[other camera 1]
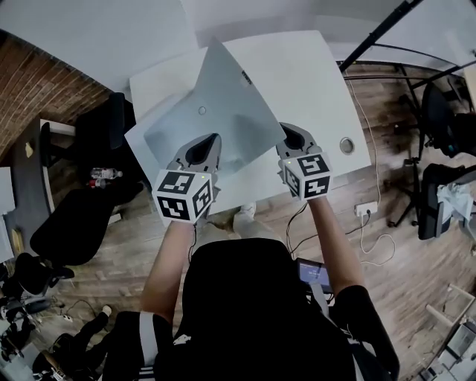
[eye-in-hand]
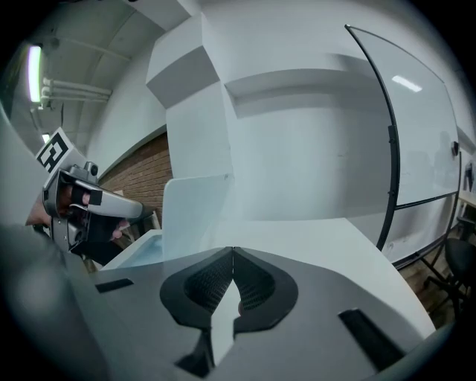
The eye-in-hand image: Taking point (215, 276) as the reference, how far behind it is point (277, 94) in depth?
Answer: 439 mm
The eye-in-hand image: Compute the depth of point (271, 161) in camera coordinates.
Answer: 625 mm
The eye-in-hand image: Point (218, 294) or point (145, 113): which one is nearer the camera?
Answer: Point (218, 294)
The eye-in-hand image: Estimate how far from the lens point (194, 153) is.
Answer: 564 mm
